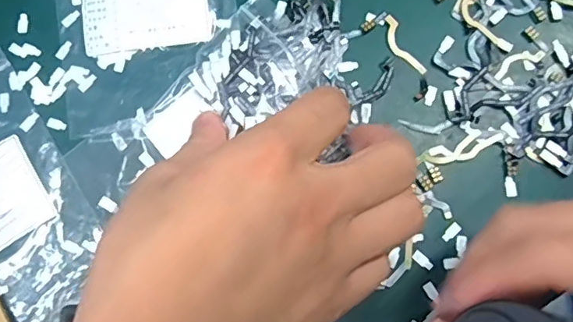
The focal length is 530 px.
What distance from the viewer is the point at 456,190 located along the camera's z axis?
0.28 m

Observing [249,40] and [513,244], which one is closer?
[513,244]

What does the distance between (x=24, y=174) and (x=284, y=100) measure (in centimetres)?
14.1

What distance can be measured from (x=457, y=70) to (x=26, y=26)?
0.785ft

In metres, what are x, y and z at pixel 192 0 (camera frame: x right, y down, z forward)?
(-0.052, -0.090, 0.293)

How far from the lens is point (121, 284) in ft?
0.59

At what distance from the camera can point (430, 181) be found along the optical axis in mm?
276

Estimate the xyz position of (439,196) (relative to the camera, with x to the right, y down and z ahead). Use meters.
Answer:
(0.079, 0.018, 0.275)

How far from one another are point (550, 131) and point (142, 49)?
0.22 metres

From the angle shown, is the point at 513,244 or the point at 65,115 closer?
the point at 513,244

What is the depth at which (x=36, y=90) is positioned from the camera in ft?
0.94

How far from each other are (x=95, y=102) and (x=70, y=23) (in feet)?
0.16

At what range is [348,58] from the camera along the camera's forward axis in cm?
29.0

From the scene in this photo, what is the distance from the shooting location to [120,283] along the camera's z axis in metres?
0.18

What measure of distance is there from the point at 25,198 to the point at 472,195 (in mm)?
232

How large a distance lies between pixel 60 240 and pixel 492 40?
9.90 inches

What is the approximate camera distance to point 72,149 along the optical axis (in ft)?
0.92

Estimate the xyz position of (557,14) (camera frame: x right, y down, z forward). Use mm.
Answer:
(149, -81, 291)

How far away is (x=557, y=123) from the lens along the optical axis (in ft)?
0.92

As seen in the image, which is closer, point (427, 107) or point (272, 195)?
point (272, 195)

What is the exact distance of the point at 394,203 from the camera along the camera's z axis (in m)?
0.22
